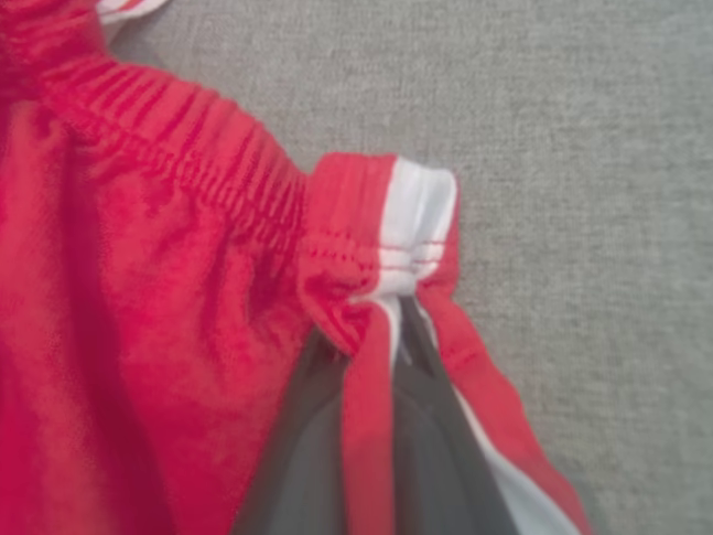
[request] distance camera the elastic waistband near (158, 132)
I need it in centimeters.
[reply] ~11.1 cm
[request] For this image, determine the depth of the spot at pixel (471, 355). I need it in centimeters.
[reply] ~8.6 cm
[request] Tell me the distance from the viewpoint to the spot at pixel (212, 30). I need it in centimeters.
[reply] ~13.0 cm
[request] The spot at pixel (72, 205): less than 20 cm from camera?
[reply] yep
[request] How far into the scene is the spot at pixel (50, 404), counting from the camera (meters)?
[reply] ~0.096 m
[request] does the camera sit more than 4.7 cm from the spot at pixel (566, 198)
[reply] yep
